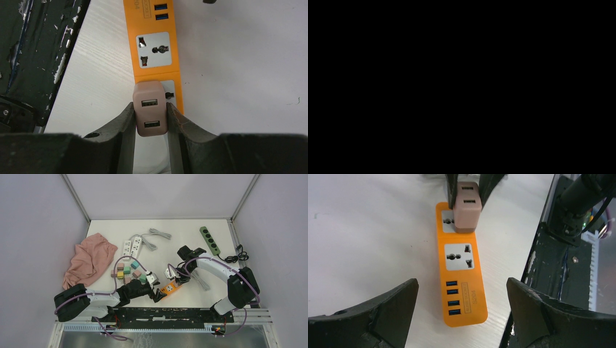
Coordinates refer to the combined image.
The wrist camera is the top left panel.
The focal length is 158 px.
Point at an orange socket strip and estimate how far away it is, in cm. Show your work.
Location: (152, 43)
Opposite edges: (132, 59), (178, 54)
Size in the image = √((178 − 132)² + (59 − 54)²) = 46 px
Actual size ≈ 4.8 cm
Distance from the camera = focal length × actual size ÷ size in the image = 158 × 4.8 ÷ 46 = 16.5 cm
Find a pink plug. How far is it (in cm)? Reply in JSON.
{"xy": [149, 108], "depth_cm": 12.6}
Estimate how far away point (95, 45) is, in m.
0.210
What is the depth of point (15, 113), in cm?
23.2
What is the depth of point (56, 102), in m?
0.232
